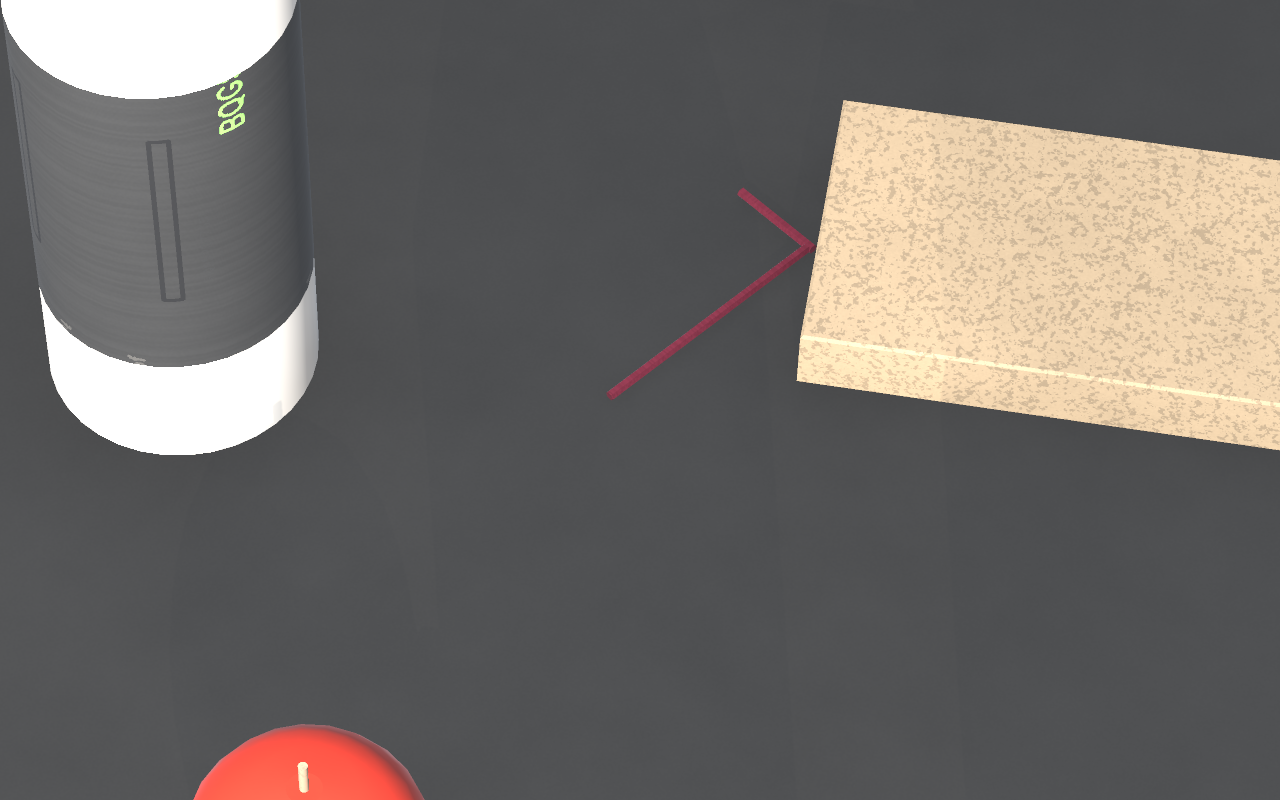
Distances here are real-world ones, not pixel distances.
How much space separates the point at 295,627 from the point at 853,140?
221 mm

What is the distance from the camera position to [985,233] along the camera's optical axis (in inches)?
50.11

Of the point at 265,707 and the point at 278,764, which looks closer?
the point at 278,764

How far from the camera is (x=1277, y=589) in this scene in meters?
1.226

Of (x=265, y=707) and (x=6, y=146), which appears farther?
(x=6, y=146)

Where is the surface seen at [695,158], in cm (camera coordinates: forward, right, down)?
(131.5, 1.6, -7.1)

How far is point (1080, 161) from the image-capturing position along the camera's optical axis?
4.232ft

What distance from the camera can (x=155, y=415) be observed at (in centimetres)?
123.1

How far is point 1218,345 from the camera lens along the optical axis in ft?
4.102

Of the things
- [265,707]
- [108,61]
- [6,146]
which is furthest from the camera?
[6,146]

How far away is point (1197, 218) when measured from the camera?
1.278 m

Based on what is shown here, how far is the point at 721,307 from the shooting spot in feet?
4.192

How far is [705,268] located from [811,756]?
16.8 cm

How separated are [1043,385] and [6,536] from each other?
0.289m

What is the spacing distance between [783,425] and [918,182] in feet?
0.277

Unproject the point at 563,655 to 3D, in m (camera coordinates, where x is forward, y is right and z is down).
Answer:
(1.208, -0.021, 0.069)

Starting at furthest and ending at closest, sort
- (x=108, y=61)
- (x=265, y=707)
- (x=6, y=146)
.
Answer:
(x=6, y=146), (x=265, y=707), (x=108, y=61)

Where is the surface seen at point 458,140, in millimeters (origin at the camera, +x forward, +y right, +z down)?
(1317, -53, -76)

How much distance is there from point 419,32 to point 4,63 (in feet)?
0.404

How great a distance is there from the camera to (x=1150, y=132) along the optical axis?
1.325m

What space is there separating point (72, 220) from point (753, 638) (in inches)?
8.43

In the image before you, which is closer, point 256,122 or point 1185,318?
point 256,122

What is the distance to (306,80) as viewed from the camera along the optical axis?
1330 mm
